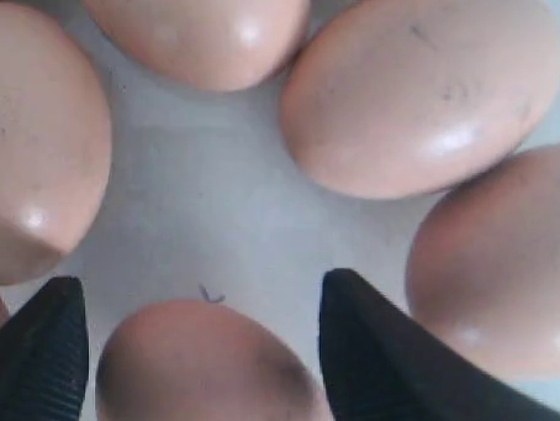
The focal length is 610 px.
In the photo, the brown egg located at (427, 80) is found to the right of the gripper.
